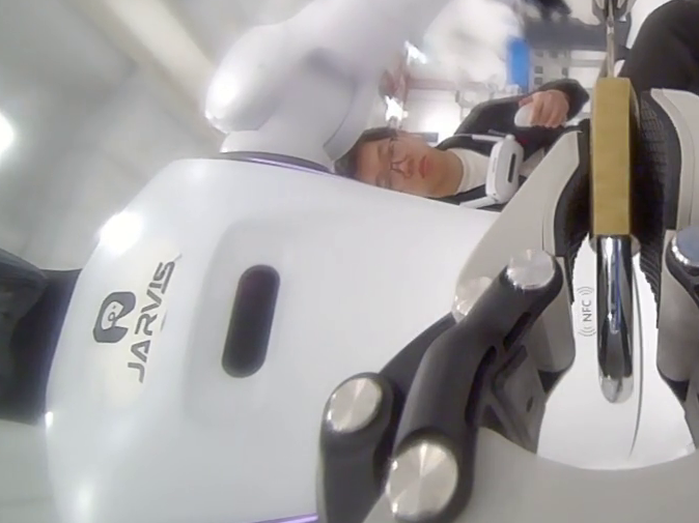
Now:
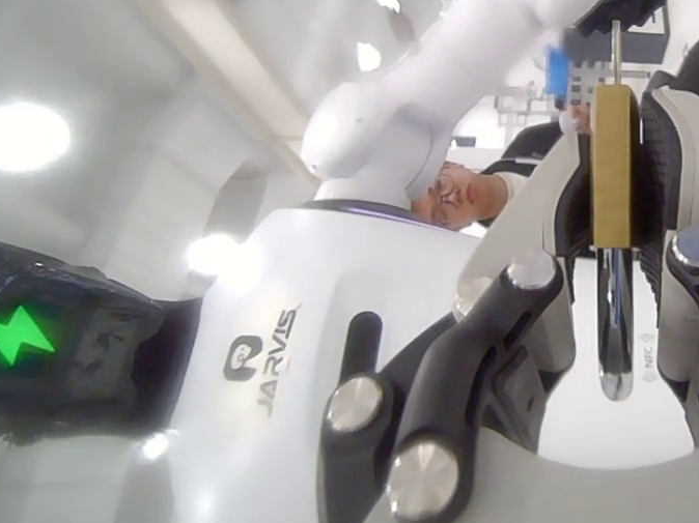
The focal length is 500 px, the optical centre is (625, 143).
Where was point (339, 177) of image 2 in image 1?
[244, 130]
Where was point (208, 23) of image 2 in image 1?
[150, 15]
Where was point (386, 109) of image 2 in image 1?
[292, 54]
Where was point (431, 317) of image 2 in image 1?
[337, 271]
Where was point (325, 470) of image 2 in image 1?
on the gripper
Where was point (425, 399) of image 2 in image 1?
on the gripper
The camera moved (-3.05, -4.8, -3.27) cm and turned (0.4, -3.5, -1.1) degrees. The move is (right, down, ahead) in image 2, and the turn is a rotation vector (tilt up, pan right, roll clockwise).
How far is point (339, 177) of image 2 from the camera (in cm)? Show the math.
In image 1: (244, 130)
Lens distortion: too large to triangulate
Depth by eye ≈ 50.3 cm
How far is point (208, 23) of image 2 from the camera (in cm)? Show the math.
In image 1: (150, 15)
Lens distortion: too large to triangulate
Depth by eye ≈ 351.4 cm
